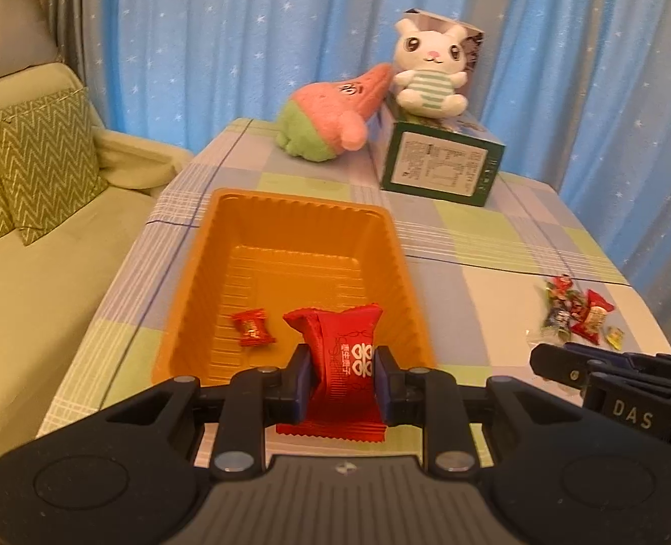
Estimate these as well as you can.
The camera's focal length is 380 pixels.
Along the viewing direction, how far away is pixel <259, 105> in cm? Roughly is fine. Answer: That's 99 centimeters.
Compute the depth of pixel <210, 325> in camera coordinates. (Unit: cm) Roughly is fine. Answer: About 35 centimeters from the camera.
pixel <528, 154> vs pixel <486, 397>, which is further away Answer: That would be pixel <528, 154>.
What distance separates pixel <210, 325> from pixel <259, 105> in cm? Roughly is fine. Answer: Approximately 84 centimeters.
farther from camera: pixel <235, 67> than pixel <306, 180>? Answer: Yes
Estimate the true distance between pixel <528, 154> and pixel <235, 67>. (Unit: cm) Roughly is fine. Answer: 87 centimeters
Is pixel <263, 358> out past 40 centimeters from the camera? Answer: No
